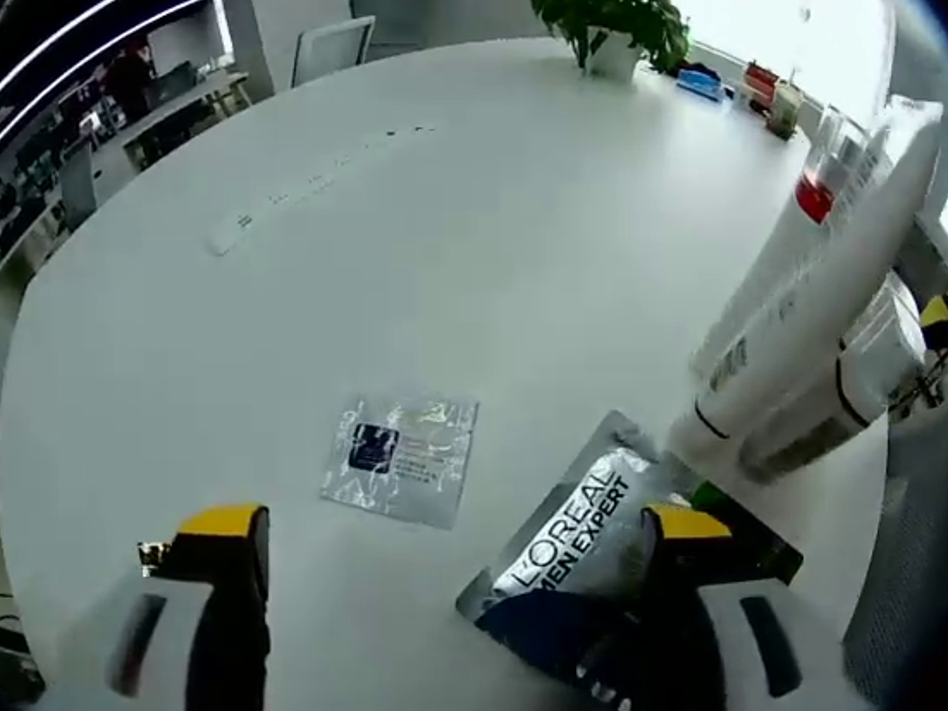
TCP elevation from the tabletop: 34 millimeters
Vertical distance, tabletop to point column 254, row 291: 0 millimeters
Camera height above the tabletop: 165 millimeters
